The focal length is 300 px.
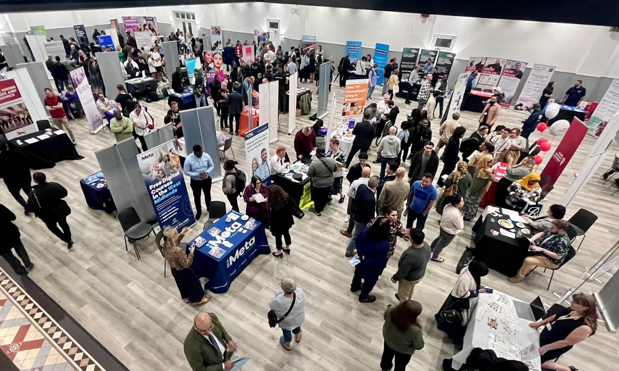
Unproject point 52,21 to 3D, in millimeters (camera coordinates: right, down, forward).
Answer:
(-15585, -9913, 17386)

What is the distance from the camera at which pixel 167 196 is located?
16.9 feet

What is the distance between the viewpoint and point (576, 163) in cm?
953

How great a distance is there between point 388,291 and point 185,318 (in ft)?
10.2

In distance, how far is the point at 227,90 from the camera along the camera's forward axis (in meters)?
9.88

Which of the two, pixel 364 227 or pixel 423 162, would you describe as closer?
pixel 364 227

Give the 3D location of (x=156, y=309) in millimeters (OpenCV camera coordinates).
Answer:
(-2250, 1825, 4199)

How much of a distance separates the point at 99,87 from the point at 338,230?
1182cm

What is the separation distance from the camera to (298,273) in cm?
502

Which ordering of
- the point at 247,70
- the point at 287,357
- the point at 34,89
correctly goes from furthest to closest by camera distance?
the point at 247,70, the point at 34,89, the point at 287,357

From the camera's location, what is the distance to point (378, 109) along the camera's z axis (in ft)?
28.4

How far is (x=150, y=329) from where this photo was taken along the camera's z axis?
394cm

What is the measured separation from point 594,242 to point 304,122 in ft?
26.2

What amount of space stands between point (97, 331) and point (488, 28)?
670 inches

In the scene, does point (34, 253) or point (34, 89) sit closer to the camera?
point (34, 253)

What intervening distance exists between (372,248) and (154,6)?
3876 millimetres

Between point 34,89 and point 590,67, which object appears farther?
point 590,67

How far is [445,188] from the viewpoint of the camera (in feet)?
20.0

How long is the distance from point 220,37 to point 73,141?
14.1 meters

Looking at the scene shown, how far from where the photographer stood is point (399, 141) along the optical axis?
6906mm

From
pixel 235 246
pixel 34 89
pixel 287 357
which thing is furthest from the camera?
pixel 34 89

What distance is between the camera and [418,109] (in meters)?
8.40

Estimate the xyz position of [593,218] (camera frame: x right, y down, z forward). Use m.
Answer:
(4.64, 0.56, 5.38)
